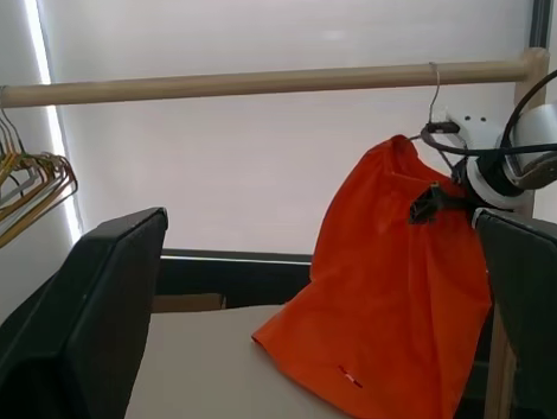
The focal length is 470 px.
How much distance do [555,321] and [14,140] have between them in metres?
0.744

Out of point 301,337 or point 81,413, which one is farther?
point 301,337

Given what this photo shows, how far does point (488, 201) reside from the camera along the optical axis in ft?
1.482

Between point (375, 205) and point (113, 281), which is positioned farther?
point (375, 205)

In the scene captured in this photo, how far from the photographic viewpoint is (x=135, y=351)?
0.085m

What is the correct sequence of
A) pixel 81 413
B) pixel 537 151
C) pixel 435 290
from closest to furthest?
pixel 81 413
pixel 537 151
pixel 435 290

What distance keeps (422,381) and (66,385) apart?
0.500 metres

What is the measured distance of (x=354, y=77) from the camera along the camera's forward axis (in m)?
0.570

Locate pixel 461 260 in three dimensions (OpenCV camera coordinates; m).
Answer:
(0.201, 0.055, 0.516)

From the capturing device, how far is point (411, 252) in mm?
550

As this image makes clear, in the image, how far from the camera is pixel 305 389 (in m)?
0.518

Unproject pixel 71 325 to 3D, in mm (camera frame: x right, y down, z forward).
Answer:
(-28, 16, 63)

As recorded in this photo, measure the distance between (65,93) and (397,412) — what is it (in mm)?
566

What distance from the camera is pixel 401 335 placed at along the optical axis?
0.541 meters

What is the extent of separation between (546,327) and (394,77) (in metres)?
0.512

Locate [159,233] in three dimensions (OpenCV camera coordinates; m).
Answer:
(-0.026, 0.005, 0.104)

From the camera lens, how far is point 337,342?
56.5cm

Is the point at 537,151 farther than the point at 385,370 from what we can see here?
No

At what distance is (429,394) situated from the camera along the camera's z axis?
489 millimetres

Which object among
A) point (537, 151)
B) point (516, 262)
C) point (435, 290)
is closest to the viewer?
point (516, 262)

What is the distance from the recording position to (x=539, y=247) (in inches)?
3.23

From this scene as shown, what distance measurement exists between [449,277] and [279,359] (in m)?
0.218

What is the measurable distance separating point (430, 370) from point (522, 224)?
461 millimetres
